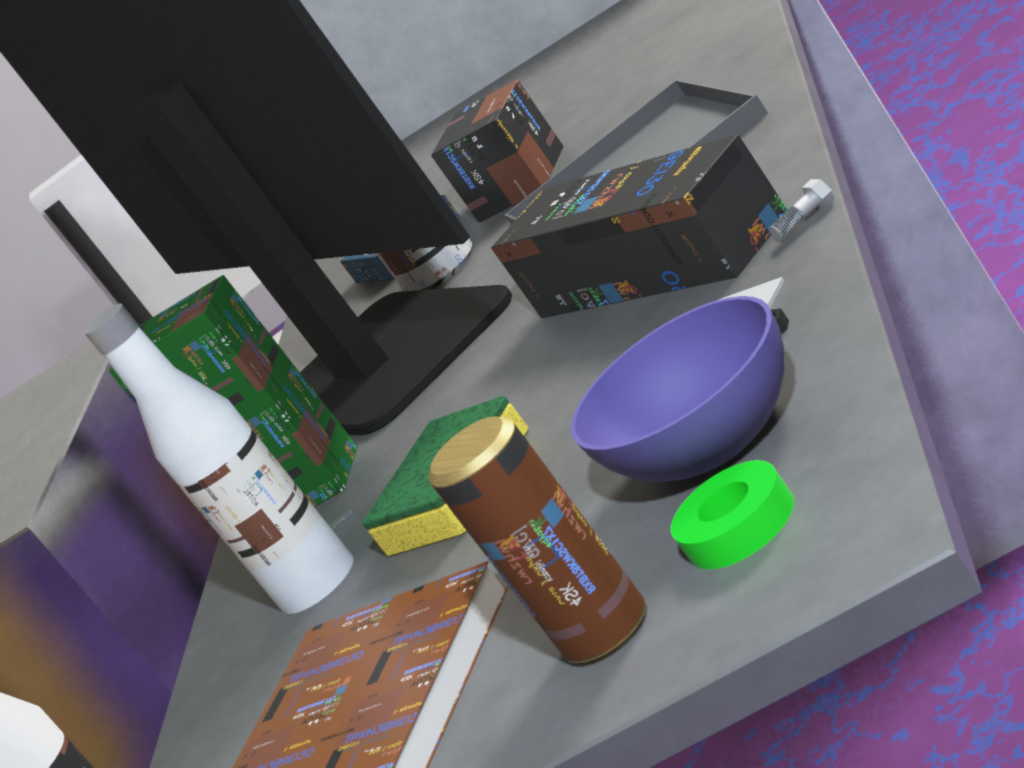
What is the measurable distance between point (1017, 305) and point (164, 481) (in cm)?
126.8

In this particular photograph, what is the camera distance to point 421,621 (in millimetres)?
1240

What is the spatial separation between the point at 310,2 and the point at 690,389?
41.70 inches

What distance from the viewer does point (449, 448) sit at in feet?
3.642

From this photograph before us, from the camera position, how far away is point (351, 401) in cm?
166.4

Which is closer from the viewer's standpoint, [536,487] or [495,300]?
[536,487]

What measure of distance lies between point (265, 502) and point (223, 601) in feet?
0.506

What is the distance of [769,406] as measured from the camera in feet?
3.948

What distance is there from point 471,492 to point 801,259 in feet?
1.313

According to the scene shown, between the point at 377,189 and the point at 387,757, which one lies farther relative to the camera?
the point at 377,189

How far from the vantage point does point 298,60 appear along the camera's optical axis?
56.92 inches

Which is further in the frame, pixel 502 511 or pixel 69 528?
pixel 69 528

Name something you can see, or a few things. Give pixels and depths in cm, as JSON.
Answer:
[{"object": "box", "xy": [497, 151], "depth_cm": 183.5}]

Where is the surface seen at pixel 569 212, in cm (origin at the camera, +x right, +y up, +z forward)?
(4.1, 12.2, 152.6)

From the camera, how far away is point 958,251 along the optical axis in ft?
7.613

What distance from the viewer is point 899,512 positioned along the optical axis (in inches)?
42.04

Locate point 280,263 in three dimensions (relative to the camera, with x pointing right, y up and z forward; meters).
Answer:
(-0.178, 0.092, 1.644)

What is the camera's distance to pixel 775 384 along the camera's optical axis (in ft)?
3.941
